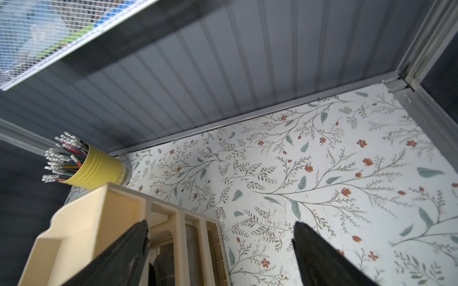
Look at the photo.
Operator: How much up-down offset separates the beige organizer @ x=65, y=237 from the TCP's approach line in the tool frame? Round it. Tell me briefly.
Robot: 0.11 metres down in the wrist view.
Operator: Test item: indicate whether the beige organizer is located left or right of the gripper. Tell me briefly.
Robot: left
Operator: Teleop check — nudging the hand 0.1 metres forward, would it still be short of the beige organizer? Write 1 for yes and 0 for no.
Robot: 0
